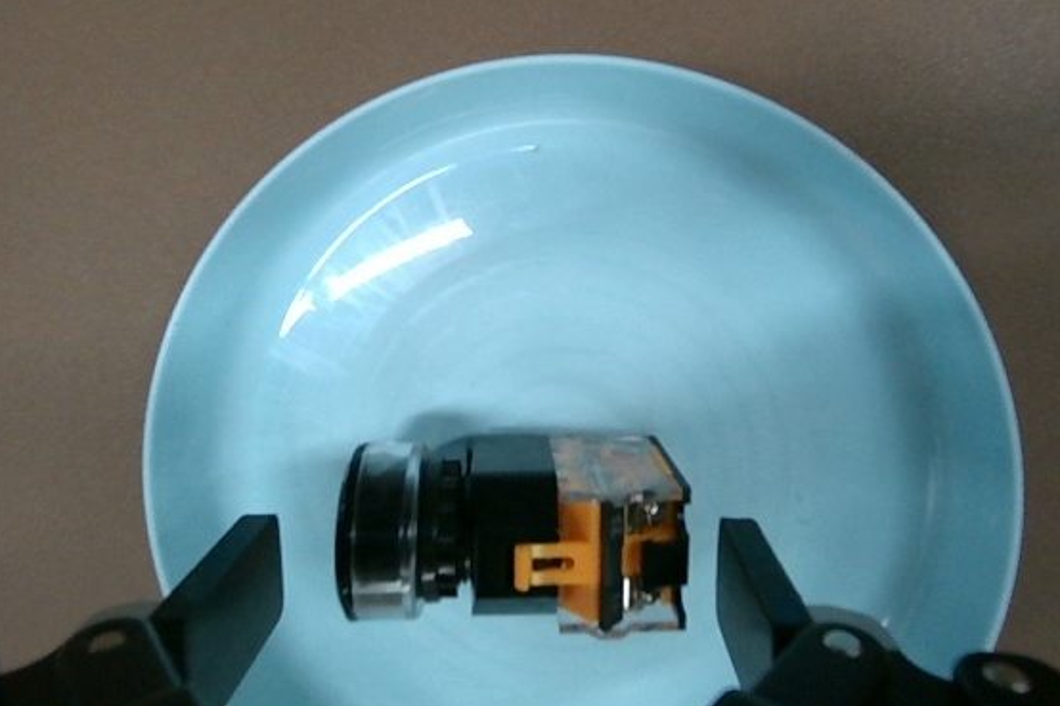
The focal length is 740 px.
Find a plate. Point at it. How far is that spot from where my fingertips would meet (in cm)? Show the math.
Where the fingertips would meet: pixel (499, 558), depth ≈ 16.4 cm
Plate: pixel (532, 242), depth ≈ 16.4 cm
Ahead = object depth − fingertip depth = 16.4 − 16.4 = 0.0 cm
Right of the fingertips ≈ 0.8 cm
Down from the fingertips ≈ -7.0 cm
Straight-line distance = √(ahead² + right² + down²) = √(0.0² + 0.8² + (-7.0)²) = 7.0 cm
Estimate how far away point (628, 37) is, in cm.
16.5
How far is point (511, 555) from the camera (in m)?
0.14
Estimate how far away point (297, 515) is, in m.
0.18
